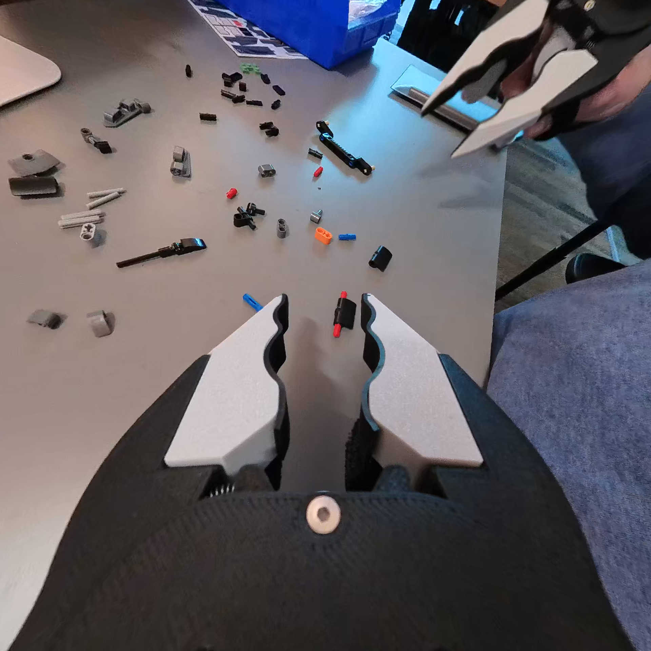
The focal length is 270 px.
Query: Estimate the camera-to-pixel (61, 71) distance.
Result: about 10.1 inches
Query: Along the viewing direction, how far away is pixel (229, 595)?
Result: about 1.6 inches
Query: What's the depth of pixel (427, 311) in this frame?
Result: about 9.5 inches
